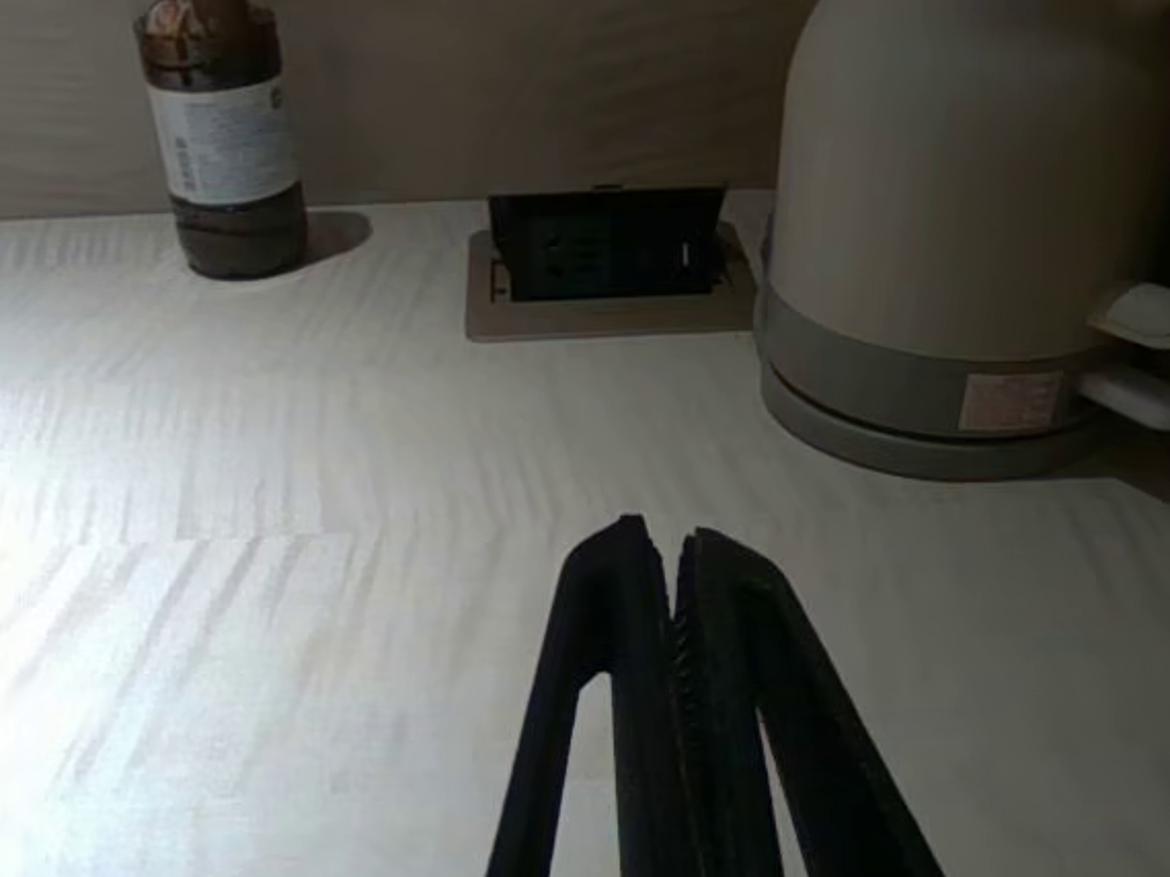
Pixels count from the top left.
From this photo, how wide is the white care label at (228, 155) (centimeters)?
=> That'd be about 6.1 centimeters.
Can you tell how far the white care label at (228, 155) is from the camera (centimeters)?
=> Around 61.6 centimeters.
